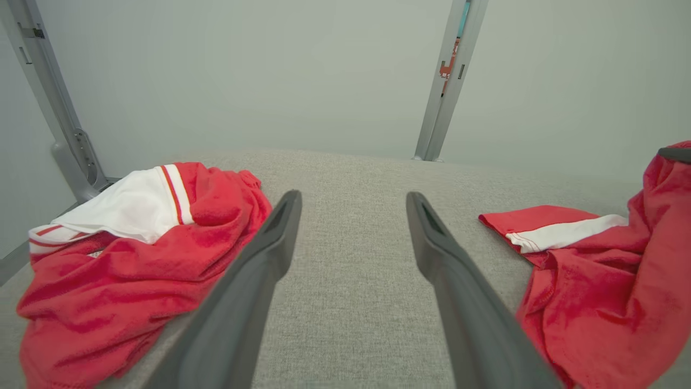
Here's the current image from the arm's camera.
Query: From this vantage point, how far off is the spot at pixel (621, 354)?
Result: Approximately 0.189 meters.
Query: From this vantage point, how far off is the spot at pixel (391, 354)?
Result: Approximately 0.183 meters.
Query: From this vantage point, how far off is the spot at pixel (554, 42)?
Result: Approximately 0.610 meters.
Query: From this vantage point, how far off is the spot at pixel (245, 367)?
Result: Approximately 0.060 meters.
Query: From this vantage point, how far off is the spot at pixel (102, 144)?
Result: Approximately 0.758 meters.
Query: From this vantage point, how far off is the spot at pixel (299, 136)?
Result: Approximately 0.744 meters.
